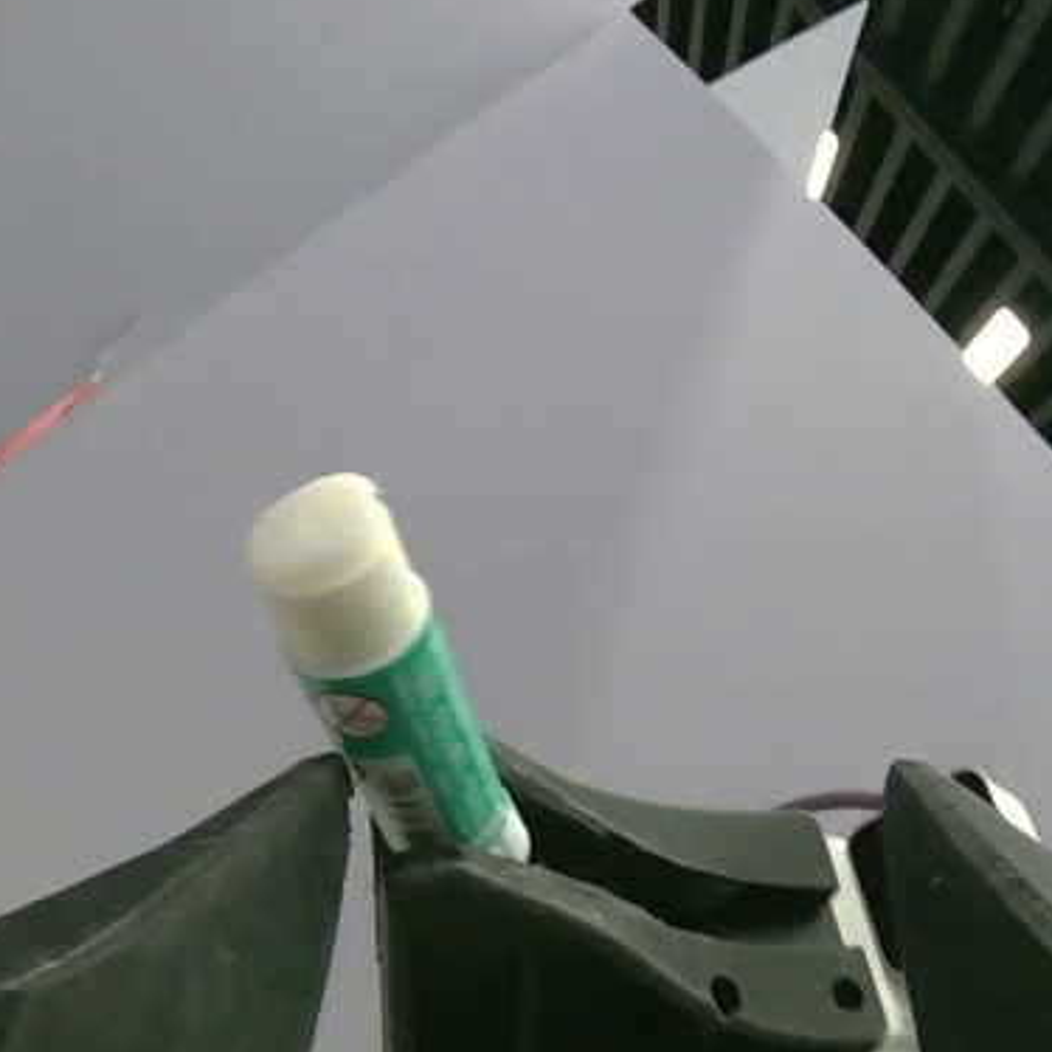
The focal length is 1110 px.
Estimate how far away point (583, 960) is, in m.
0.198
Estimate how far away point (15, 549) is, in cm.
86.7
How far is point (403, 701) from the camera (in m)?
0.142
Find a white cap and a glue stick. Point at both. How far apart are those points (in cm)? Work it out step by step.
White cap: pixel (336, 575), depth ≈ 12.6 cm
Glue stick: pixel (361, 637), depth ≈ 13.2 cm
Difference in the image plane ≈ 0.7 cm
Depth difference = 13.2 - 12.6 = 0.6 cm
Distance = sqrt(difference in the image plane^2 + depth difference^2) = sqrt(0.7^2 + 0.6^2) = 0.9 cm
